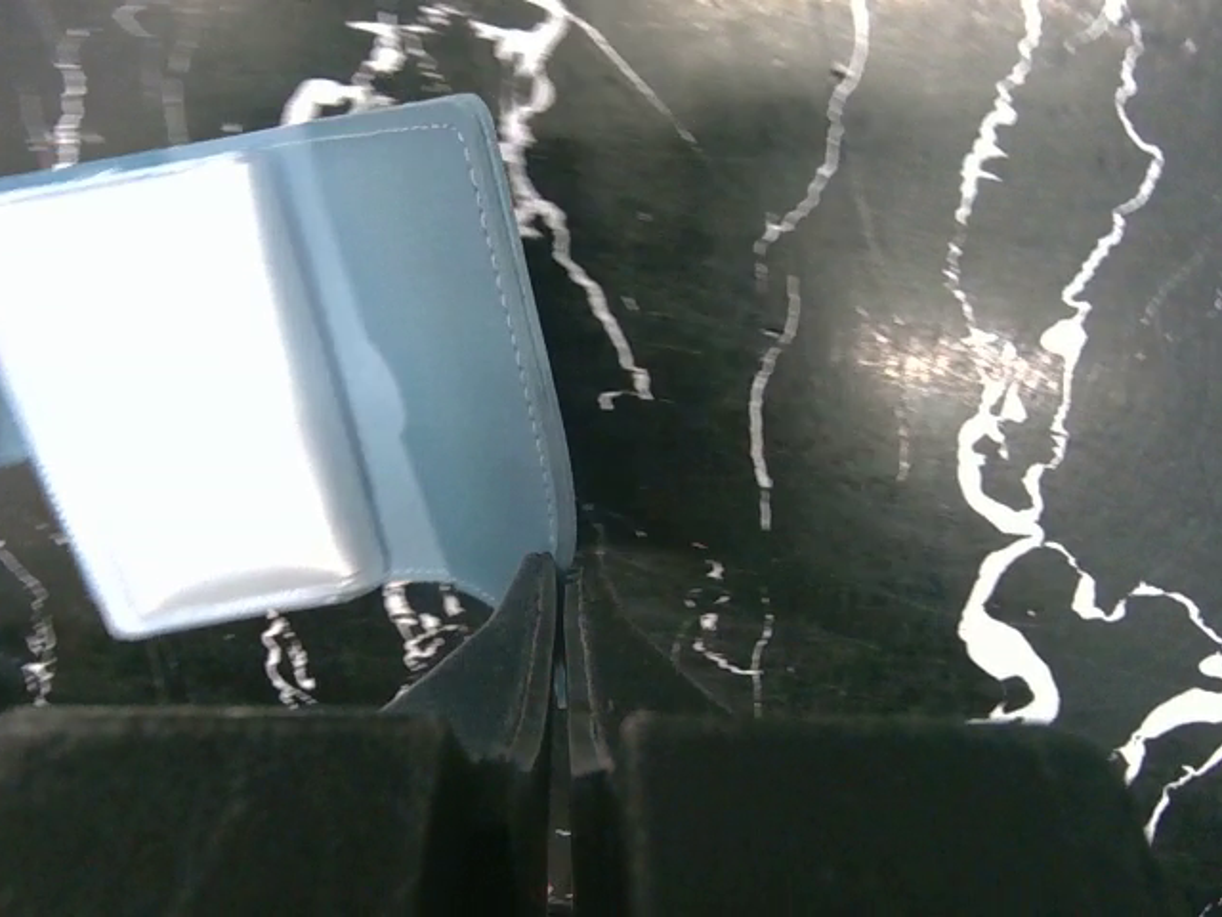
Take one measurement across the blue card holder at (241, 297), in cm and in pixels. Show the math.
Real span ≈ 10.1 cm
Opposite edges: (139, 155), (223, 619)
Apparent span = √((223 − 139)² + (619 − 155)²) = 472 px
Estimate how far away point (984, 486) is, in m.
0.168
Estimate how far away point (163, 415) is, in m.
0.166
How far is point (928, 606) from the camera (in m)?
0.181
